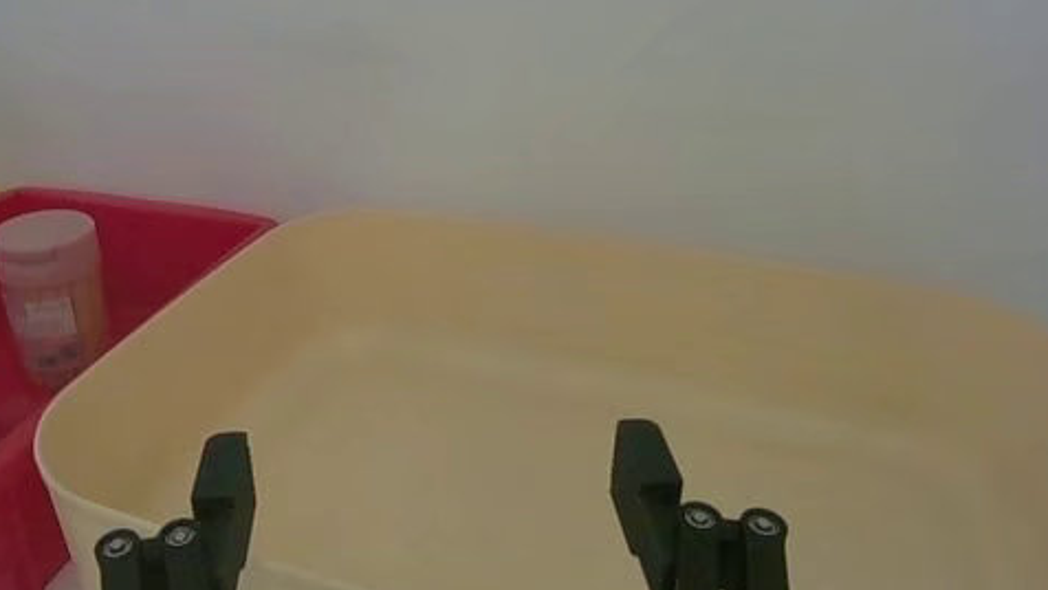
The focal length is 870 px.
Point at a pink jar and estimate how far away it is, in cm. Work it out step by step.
Location: (45, 249)
Edges: (8, 306), (101, 289)
Span in the image = sqrt((101 - 8)^2 + (306 - 289)^2) = 95 px
Real span: about 4.3 cm
Distance from the camera = focal length * real span / span in the image = 870 * 4.3 / 95 = 39.4 cm
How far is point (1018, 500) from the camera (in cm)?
35.2
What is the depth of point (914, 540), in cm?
34.2
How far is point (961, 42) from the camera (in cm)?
36.1
